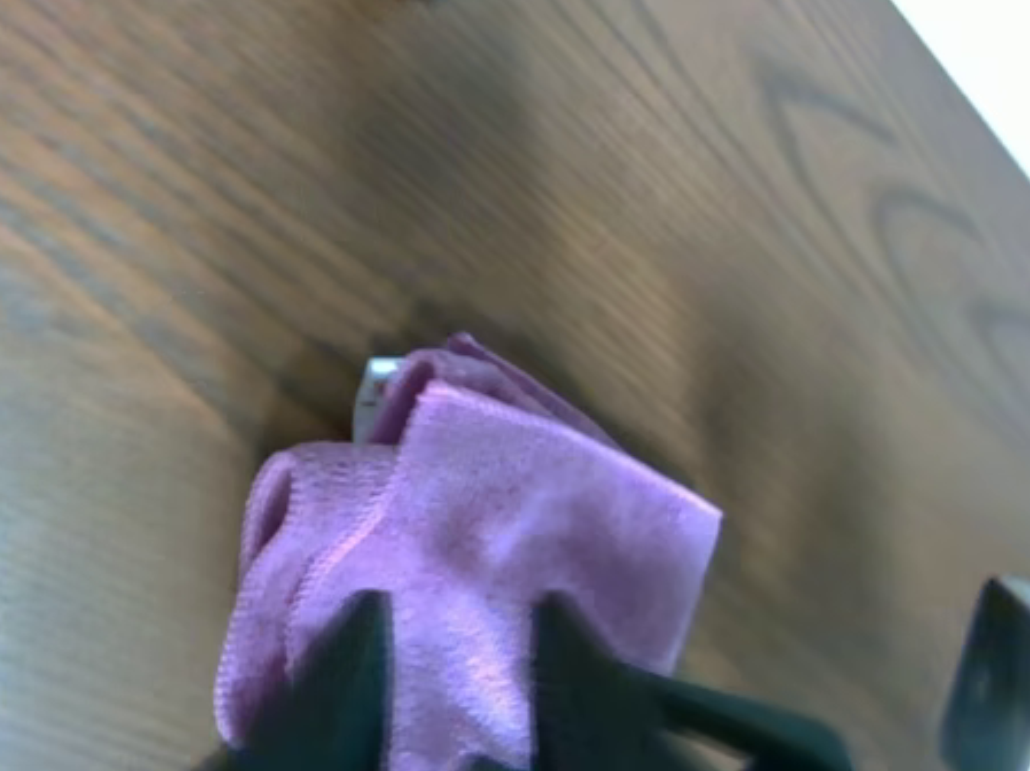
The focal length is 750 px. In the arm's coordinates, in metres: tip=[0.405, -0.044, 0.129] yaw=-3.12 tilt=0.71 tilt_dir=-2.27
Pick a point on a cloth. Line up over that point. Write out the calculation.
Cloth: at (489, 510)
Where the gripper would land: (208, 497)
Error right in the image ≈ 0.074 m
Error up in the image ≈ -0.003 m
Image right, in the arm's axes = (cos(yaw), sin(yaw)) = (cos(-3.12), sin(-3.12)) = (-1.000, -0.022)
Image up, in the arm's axes = (-sin(yaw), cos(yaw)) = (0.022, -1.000)
Move = error right * image right + error up * image up = 0.074 * (-1.000, -0.022) + (-0.003) * (0.022, -1.000) = (-0.074, 0.001) m
Goal = tip + move = (0.405, -0.044) + (-0.074, 0.001) = (0.331, -0.043) m
Length of the move = sqrt((-0.074)^2 + 0.001^2) = 0.074 m
Lined up before the move (within 0.02 m)? 0.074 >= 0.02, so no
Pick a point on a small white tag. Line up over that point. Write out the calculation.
Small white tag: at (384, 368)
Where the gripper would land: (208, 497)
Error right in the image ≈ 0.052 m
Error up in the image ≈ 0.040 m
Image right, in the arm's axes = (cos(yaw), sin(yaw)) = (cos(-3.12), sin(-3.12)) = (-1.000, -0.022)
Image up, in the arm's axes = (-sin(yaw), cos(yaw)) = (0.022, -1.000)
Move = error right * image right + error up * image up = 0.052 * (-1.000, -0.022) + 0.040 * (0.022, -1.000) = (-0.051, -0.041) m
Goal = tip + move = (0.405, -0.044) + (-0.051, -0.041) = (0.354, -0.085) m
Length of the move = sqrt((-0.051)^2 + (-0.041)^2) = 0.065 m
Lined up before the move (within 0.02 m)? 0.065 >= 0.02, so no
